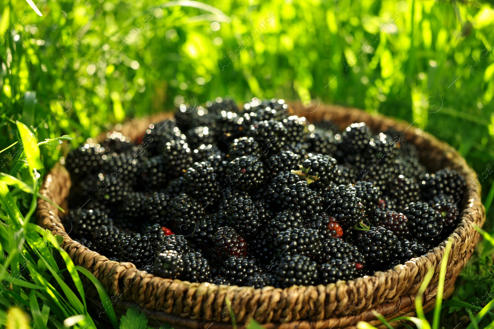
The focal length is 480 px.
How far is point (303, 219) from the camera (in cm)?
24.3
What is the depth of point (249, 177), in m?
0.253
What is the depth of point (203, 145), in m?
0.291
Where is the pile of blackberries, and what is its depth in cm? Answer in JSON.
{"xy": [260, 198], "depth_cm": 26.1}
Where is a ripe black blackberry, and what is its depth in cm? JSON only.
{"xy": [142, 210], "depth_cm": 27.0}
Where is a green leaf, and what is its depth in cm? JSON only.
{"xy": [30, 146], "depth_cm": 22.5}
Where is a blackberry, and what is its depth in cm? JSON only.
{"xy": [298, 242], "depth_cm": 22.2}
